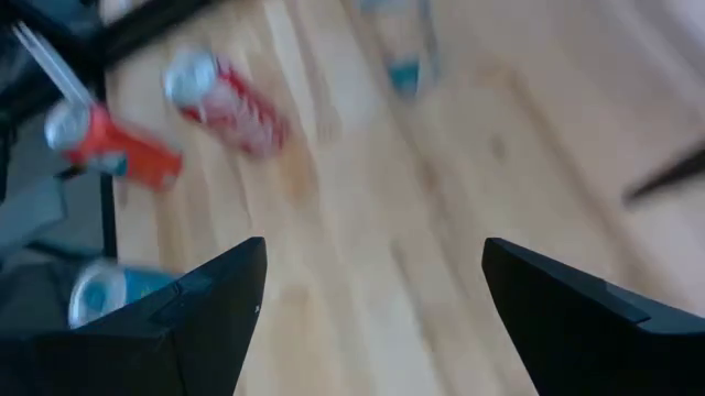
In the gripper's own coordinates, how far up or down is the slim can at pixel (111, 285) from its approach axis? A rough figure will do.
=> It's 4 inches down.
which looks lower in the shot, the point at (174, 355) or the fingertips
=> The point at (174, 355) is lower in the shot.
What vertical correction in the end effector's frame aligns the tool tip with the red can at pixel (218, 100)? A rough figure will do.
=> The gripper should go 1 inch up.
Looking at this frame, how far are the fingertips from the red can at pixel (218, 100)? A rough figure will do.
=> Distance is 10 inches.
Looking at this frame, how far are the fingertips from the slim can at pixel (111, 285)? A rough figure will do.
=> Distance is 9 inches.
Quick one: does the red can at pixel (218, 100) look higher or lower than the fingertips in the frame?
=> The red can at pixel (218, 100) is higher in the frame.
